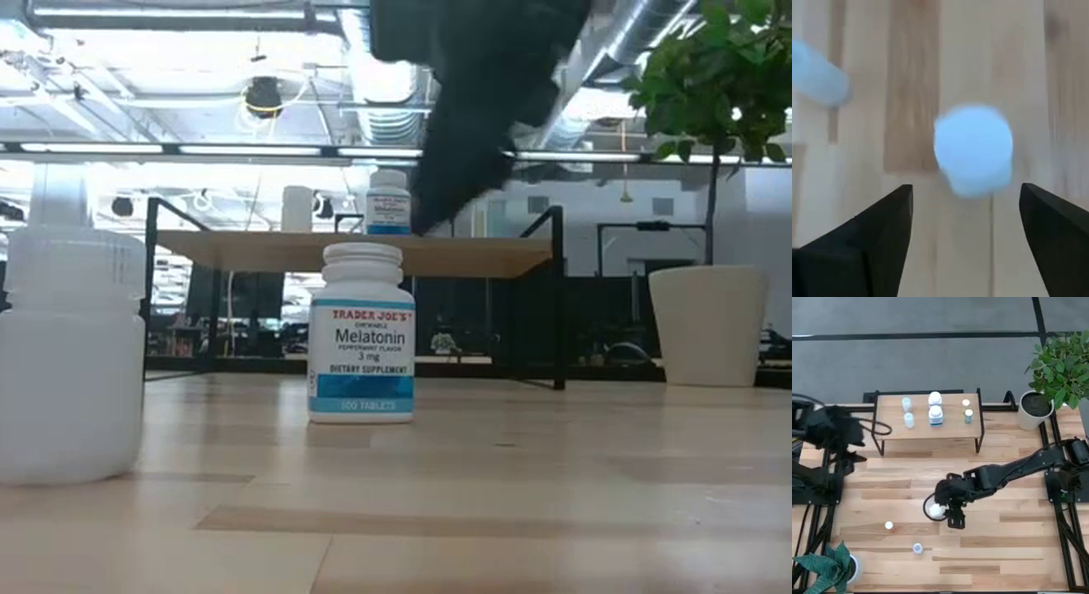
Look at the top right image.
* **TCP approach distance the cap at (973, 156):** 0.028 metres
